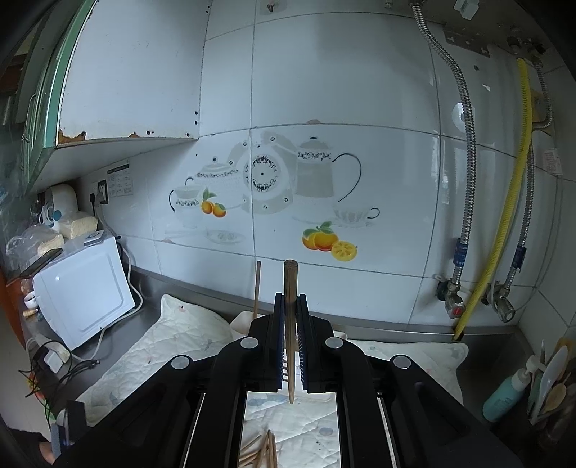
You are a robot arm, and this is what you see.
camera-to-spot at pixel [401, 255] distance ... 35.0 centimetres.
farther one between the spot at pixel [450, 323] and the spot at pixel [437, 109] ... The spot at pixel [450, 323].
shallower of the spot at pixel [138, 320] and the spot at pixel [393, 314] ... The spot at pixel [393, 314].
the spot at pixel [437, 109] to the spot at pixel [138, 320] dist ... 89.3 centimetres.
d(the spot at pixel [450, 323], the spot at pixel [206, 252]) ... 56.5 centimetres.
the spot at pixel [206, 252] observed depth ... 49.0 centimetres.
